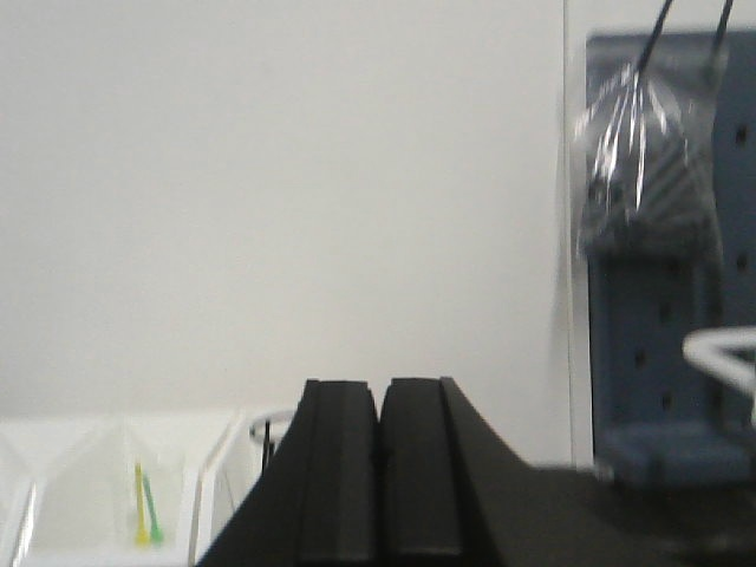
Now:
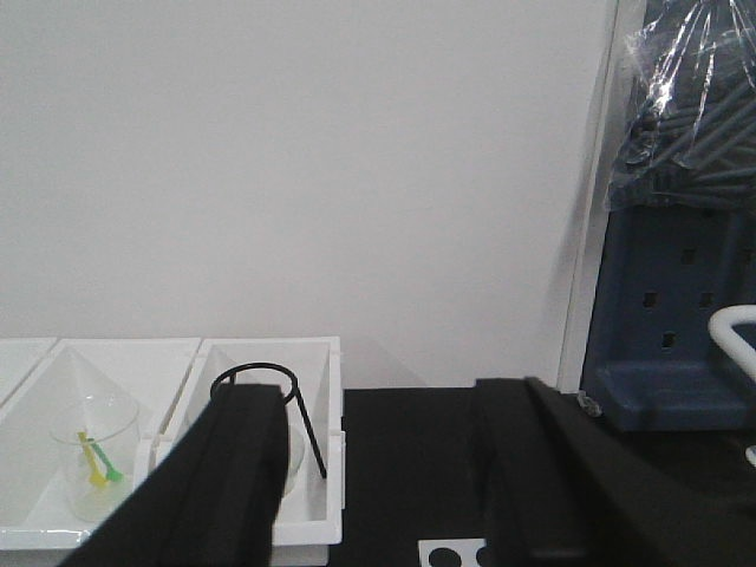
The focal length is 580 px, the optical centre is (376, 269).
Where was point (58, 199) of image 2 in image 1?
[117, 289]
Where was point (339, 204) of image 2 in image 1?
[354, 281]
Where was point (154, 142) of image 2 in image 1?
[200, 237]
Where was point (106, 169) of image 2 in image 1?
[159, 261]
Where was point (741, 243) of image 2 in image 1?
[711, 295]
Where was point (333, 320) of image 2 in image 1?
hidden
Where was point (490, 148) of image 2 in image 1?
[478, 226]
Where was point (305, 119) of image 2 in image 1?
[323, 211]
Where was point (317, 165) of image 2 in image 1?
[334, 249]
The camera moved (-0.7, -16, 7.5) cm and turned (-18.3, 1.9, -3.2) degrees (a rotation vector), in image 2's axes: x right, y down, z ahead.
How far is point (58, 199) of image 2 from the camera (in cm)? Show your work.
Match in image 1: (117, 289)
Lens distortion: small
Without the rotation = (117, 289) rotated by (18.3, -1.9, 3.2) degrees = (85, 82)
Parallax in y = 82 - 199 = -117 px
Pixels from centre = 82 - 269 = -187 px
Depth = (focal length × move down - pixels from centre × move ahead) / parallax = (580 × (-16) - (-187) × 7.5) / (-117) = (-9280 - (-1402.5)) / (-117) = -7877.5 / (-117) = 67.3 cm
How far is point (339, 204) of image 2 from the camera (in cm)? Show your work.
Match in image 1: (354, 281)
Lens distortion: small
Without the rotation = (354, 281) rotated by (18.3, -1.9, 3.2) degrees = (338, 88)
Parallax in y = 88 - 204 = -116 px
Pixels from centre = 88 - 269 = -181 px
Depth = (focal length × move down - pixels from centre × move ahead) / parallax = (580 × (-16) - (-181) × 7.5) / (-116) = (-9280 - (-1357.5)) / (-116) = -7922.5 / (-116) = 68.3 cm
